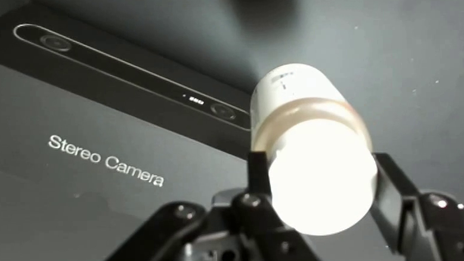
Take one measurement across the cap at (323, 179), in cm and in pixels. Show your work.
True size ≈ 4.4 cm
Opposite edges: (323, 119), (323, 235)
Apparent size = 235 - 119 = 116 px
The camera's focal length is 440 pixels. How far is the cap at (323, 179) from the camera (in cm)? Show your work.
Depth = focal length * true size / apparent size = 440 * 4.4 / 116 = 16.7 cm
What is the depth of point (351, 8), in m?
0.324
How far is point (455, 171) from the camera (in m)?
0.398
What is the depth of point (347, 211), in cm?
16.3
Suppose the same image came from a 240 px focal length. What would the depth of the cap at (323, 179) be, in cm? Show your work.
Depth = focal length * true size / apparent size = 240 * 4.4 / 116 = 9.1 cm
